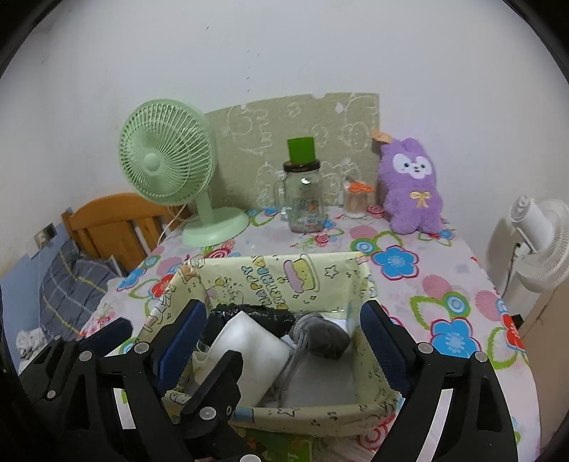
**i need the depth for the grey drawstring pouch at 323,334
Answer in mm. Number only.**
179

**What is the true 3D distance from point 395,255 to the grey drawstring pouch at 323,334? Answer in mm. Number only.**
232

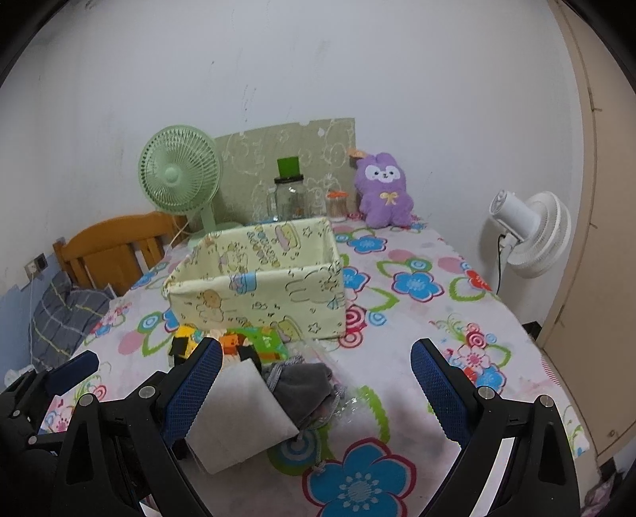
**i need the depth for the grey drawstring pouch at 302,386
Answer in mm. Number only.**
173

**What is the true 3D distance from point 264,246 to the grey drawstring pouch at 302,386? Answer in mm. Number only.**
242

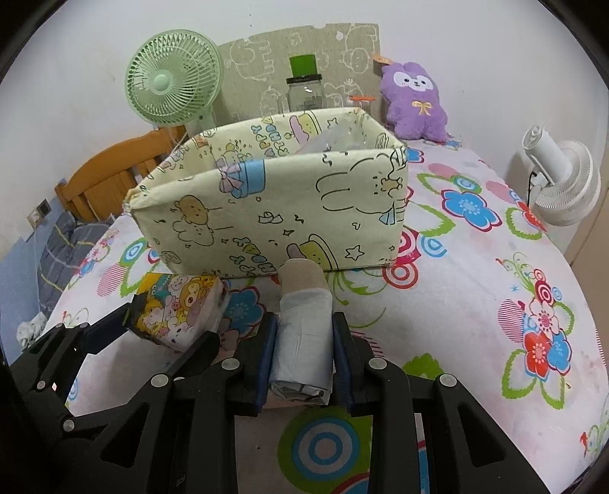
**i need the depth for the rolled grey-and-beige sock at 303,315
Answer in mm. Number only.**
113

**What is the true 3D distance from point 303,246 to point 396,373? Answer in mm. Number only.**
108

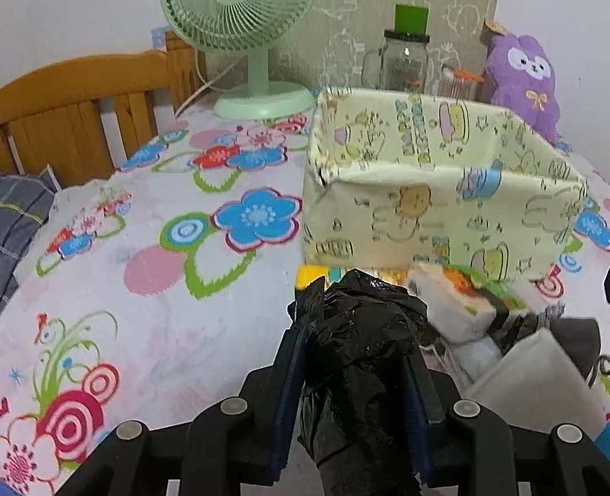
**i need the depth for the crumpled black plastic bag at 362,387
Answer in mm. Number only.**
93

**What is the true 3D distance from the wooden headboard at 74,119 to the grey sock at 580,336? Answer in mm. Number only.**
981

